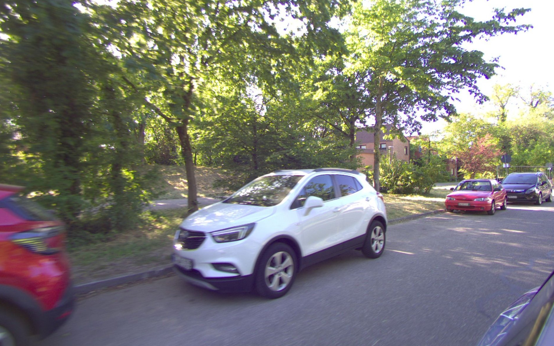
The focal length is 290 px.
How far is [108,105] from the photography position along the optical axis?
6.63m

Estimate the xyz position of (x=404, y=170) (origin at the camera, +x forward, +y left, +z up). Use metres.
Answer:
(18.91, -8.24, 0.16)

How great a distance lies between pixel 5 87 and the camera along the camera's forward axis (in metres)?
4.77

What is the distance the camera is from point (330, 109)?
1820 cm

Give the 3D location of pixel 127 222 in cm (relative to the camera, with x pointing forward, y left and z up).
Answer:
(668, 343, -108)

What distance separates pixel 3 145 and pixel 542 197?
803 inches

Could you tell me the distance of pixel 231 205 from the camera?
168 inches

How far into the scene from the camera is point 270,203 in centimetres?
413

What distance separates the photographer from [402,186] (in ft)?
62.9

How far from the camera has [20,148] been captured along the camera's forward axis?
498 cm

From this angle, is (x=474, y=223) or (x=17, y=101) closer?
(x=17, y=101)

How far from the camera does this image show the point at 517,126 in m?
39.5

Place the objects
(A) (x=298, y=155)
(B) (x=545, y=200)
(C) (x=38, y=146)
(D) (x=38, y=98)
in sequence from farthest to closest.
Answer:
(B) (x=545, y=200), (A) (x=298, y=155), (D) (x=38, y=98), (C) (x=38, y=146)

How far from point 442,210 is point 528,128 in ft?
136

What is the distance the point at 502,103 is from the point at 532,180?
34310 mm

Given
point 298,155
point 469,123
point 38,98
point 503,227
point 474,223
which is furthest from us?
point 469,123

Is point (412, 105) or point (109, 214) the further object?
point (412, 105)

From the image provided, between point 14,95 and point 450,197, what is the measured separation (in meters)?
13.7

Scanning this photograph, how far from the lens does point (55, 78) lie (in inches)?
214

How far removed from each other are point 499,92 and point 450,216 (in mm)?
41931

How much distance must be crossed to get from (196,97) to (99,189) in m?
4.06

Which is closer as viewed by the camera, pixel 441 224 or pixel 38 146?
pixel 38 146

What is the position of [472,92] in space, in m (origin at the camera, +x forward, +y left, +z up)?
(11.44, -7.64, 3.04)
